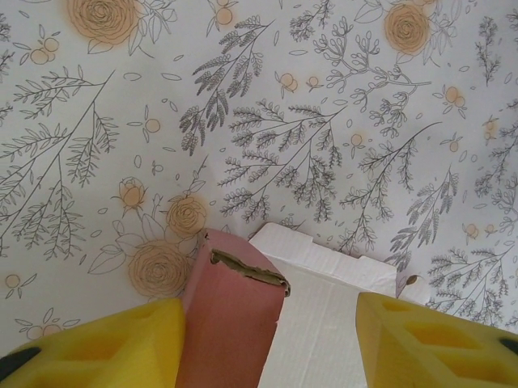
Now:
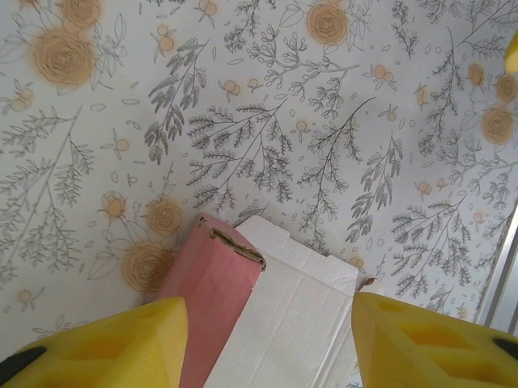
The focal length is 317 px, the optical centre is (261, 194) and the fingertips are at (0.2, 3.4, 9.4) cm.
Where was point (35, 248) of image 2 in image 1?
[32, 228]
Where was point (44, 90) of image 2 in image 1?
[73, 44]
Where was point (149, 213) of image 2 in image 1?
[170, 210]
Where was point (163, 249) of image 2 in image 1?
[179, 253]
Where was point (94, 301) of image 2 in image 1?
[91, 299]
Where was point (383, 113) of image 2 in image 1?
[445, 141]
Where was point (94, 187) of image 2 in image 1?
[112, 169]
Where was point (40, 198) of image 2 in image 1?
[48, 171]
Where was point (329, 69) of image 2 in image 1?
[399, 81]
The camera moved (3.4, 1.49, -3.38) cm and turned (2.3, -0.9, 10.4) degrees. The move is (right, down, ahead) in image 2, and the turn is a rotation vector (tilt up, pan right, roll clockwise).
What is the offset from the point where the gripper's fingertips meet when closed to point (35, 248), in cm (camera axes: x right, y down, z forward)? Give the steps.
In image 1: (32, 228)
Lens distortion: small
Corrected for the turn = (32, 228) rotated by (-2.3, 0.9, -10.4) degrees = (49, 281)
Disparity in y = 281 − 248 = 33 px
Pixels from centre = 281 − 194 = 87 px
Depth = (focal length × move down − pixels from centre × move ahead) / disparity = (317 × 1.49 − 87 × (-3.38)) / 33 = (472.33 − (-294.06)) / 33 = 766.39 / 33 = 23.2 cm
Right of the camera ≈ -16.9 cm
Down from the camera ≈ 4.0 cm
From the fingertips = (right, down, depth) − fingertips = (-16.9, 4.0, 23.2) − (0.2, 3.4, 9.4) = (-17.1, 0.6, 13.8) cm
Between the fingers? no
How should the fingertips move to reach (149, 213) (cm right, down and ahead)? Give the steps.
In image 1: (170, 210)
Lens distortion: small
Corrected for the turn = (170, 210) rotated by (-2.3, 0.9, -10.4) degrees = (181, 238)
Disparity in x = 181 − 149 = 32 px
Pixels from centre = 181 − 261 = -80 px
Depth = (focal length × move right − pixels from centre × move ahead) / disparity = (317 × 3.4 − (-80) × (-3.38)) / 32 = (1077.8 − 270.4) / 32 = 807.4 / 32 = 25.2 cm
Right of the camera = (x − centre x) × depth / focal length = (149 − 261) × 25.2 / 317 = -8.9 cm
Down from the camera = (y − centre y) × depth / focal length = (213 − 194) × 25.2 / 317 = 1.5 cm
From the fingertips = (right, down, depth) − fingertips = (-8.9, 1.5, 25.2) − (0.2, 3.4, 9.4) = (-9.1, -1.9, 15.8) cm
Between the fingers? no
